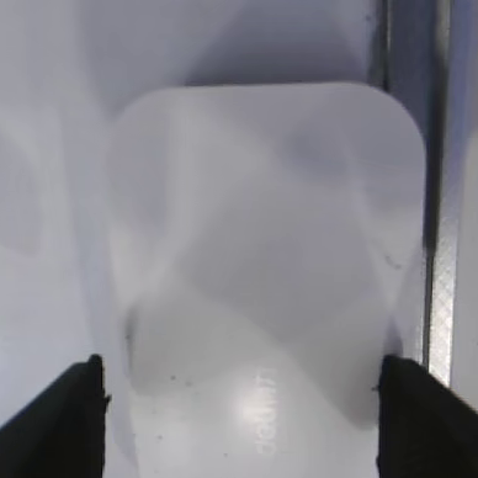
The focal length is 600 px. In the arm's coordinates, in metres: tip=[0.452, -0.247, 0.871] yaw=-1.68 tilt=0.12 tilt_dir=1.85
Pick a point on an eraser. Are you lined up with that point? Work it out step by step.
Eraser: pixel (267, 309)
Where the gripper would land: (243, 373)
Offset right in the image: about 0.004 m
Offset up in the image: about 0.015 m
Image right, in the arm's axes = (cos(yaw), sin(yaw)) = (cos(-1.68), sin(-1.68)) = (-0.109, -0.994)
Image up, in the arm's axes = (-sin(yaw), cos(yaw)) = (0.994, -0.109)
Move = offset right * image right + offset up * image up = 0.004 * (-0.109, -0.994) + 0.015 * (0.994, -0.109) = (0.014, -0.006) m
Target = tip + move = (0.452, -0.247) + (0.014, -0.006) = (0.466, -0.253) m
Distance to move = sqrt(0.014^2 + (-0.006)^2) = 0.015 m
Lined up (within 0.02 m)? 0.015 < 0.02, so yes
